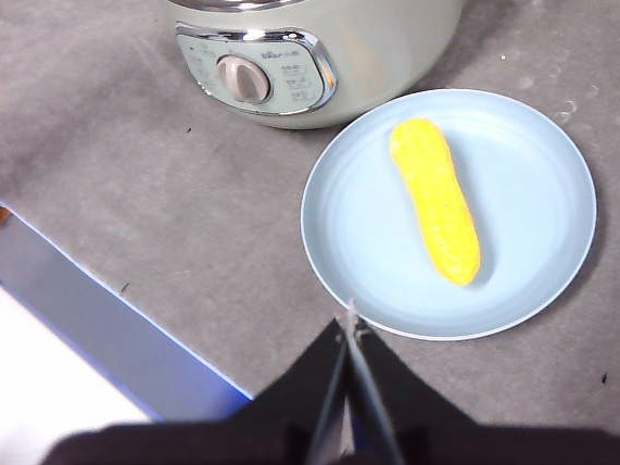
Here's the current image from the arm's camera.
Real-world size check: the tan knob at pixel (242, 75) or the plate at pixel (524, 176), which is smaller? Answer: tan knob
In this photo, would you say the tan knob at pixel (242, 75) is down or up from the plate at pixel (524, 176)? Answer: up
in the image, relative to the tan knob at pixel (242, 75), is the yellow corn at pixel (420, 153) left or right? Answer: right
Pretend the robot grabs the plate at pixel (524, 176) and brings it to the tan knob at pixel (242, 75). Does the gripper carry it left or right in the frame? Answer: left
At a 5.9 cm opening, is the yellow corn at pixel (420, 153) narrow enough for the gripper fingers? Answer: yes
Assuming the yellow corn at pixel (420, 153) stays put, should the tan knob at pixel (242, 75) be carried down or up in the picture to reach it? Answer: down
